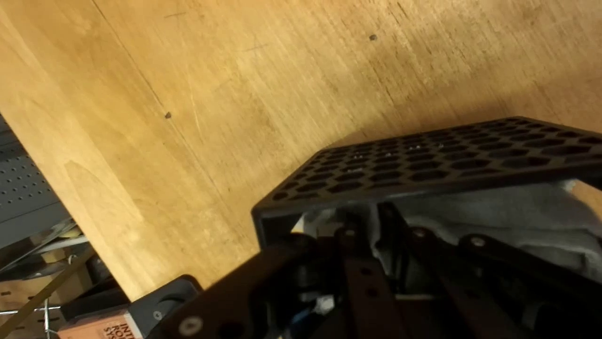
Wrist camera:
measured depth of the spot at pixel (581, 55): 21 cm
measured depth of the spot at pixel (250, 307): 9 cm
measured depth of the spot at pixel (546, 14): 21 cm
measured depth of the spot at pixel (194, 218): 30 cm
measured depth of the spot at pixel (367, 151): 20 cm
